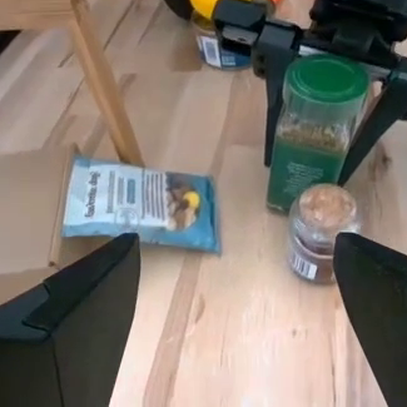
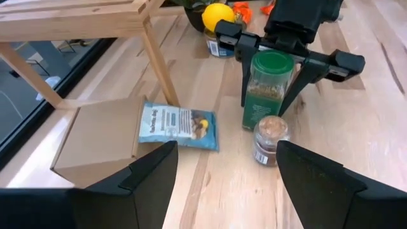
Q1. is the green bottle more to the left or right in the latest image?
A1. Right.

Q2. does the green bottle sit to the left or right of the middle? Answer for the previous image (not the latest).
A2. Right.

